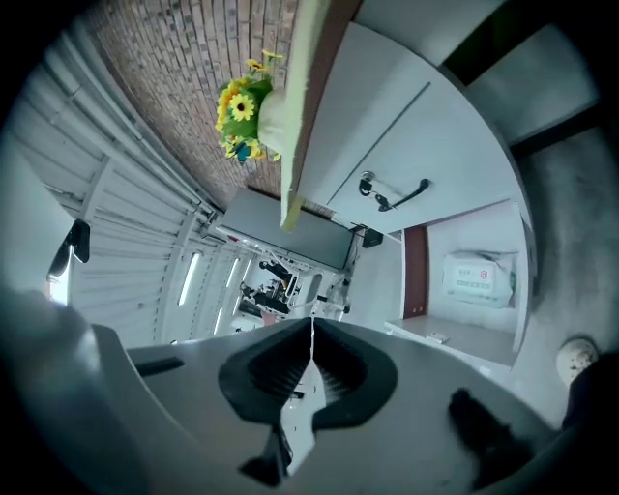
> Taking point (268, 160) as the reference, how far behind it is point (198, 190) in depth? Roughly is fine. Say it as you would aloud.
Three feet
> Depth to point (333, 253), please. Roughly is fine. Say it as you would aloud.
Five feet
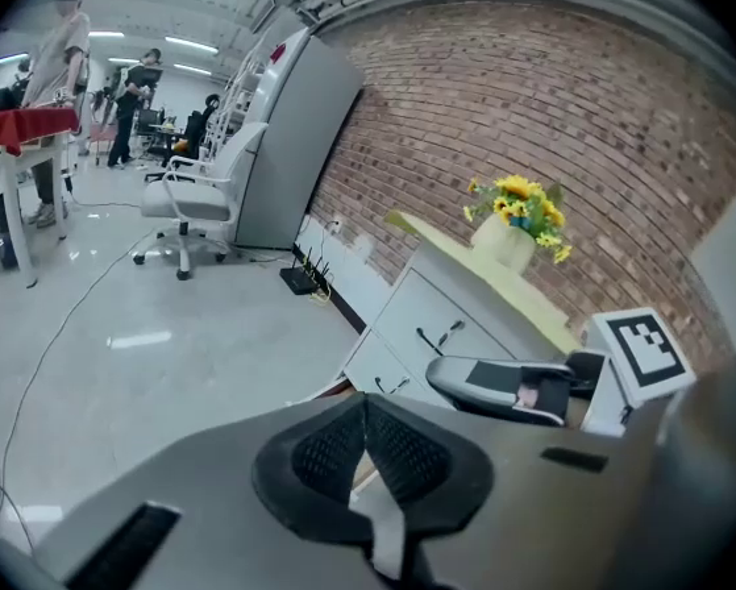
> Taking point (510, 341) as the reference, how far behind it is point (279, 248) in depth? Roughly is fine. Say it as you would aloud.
Four feet
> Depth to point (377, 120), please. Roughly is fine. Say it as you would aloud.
Three feet
